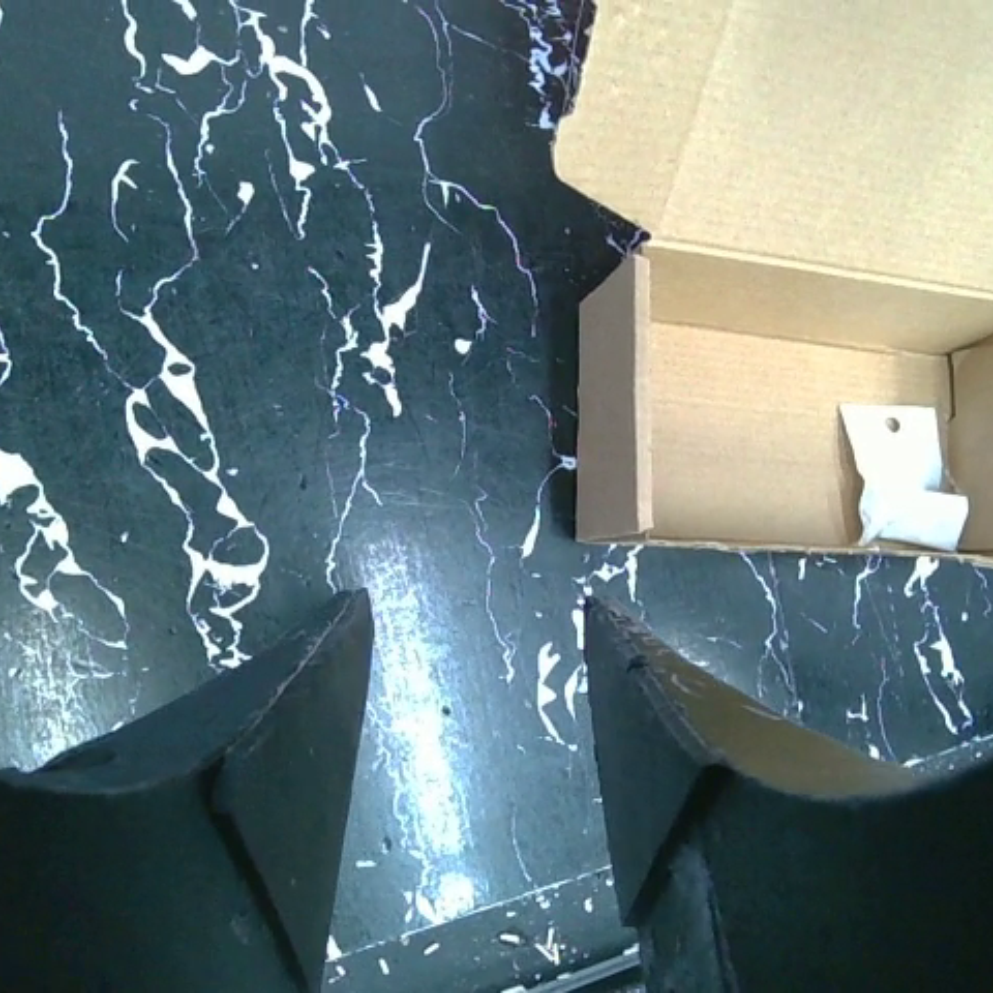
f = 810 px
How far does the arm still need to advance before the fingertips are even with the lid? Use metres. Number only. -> 0.175
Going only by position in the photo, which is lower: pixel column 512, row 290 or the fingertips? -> the fingertips
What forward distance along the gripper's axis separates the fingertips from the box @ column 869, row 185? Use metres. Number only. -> 0.168
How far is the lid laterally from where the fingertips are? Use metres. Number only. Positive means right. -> +0.149
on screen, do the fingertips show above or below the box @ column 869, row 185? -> below
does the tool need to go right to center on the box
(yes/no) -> yes
